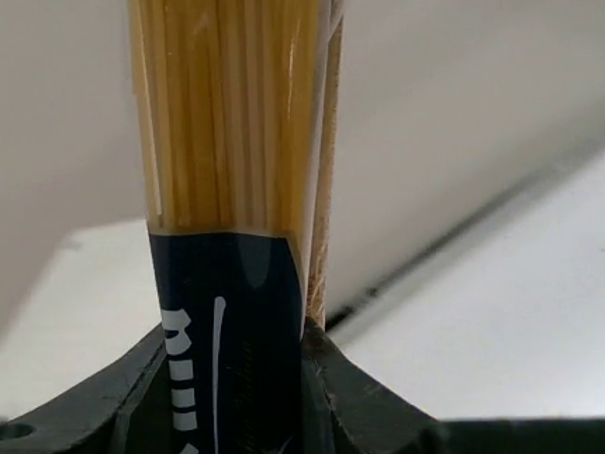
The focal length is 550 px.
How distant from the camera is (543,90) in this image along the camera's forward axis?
2.328 ft

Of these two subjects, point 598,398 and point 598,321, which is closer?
point 598,398

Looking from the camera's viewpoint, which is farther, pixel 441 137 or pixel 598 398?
pixel 441 137

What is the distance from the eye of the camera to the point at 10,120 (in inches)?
20.02

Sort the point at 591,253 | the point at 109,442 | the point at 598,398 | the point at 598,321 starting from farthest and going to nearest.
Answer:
the point at 591,253
the point at 598,321
the point at 598,398
the point at 109,442

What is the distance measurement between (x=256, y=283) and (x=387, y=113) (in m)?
0.570

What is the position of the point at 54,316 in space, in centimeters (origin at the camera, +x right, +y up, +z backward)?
(-20.1, -7.3, -42.7)

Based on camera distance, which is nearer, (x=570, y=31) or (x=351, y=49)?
(x=351, y=49)

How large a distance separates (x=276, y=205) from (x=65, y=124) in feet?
1.599

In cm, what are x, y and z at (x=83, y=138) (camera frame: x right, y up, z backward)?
(-21.8, 8.8, -54.0)

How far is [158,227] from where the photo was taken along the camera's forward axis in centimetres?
10.7

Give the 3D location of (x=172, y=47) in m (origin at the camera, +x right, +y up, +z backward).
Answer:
(-0.022, 0.031, -0.095)

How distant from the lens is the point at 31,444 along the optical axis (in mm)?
61

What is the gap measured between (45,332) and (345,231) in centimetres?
40.1

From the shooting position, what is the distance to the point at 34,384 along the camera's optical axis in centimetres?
37.0

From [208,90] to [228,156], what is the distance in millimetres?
12

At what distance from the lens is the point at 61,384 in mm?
352

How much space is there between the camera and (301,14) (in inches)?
3.87

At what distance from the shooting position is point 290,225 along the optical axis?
10.8 centimetres

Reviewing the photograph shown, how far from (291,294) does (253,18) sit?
52 mm

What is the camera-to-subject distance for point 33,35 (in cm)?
48.2

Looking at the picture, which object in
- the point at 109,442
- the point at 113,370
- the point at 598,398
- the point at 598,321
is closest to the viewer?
the point at 109,442

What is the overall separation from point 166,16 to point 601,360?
0.592 metres
